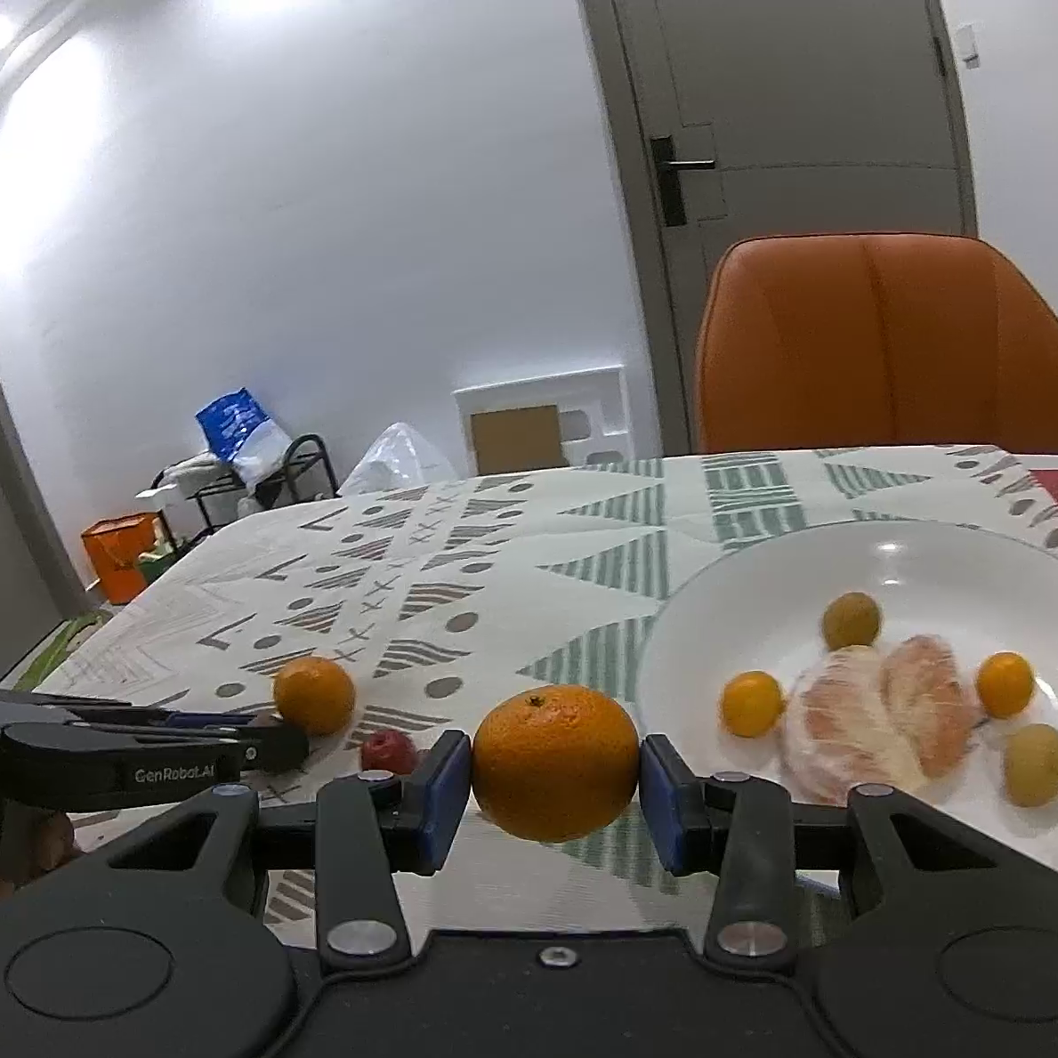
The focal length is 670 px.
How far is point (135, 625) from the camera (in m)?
0.442
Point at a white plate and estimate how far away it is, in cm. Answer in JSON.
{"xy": [976, 588], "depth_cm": 25.3}
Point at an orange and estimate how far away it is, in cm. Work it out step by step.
Location: (556, 753)
Edges: (555, 686), (555, 842)
Size in pixels = 842 - 686 = 156 px
Actual size ≈ 3.3 cm
Distance from the camera = focal length * actual size / size in pixels = 670 * 3.3 / 156 = 14.2 cm
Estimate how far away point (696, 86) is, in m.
1.221
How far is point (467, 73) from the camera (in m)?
1.289
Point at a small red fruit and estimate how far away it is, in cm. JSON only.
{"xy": [388, 748], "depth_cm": 25.4}
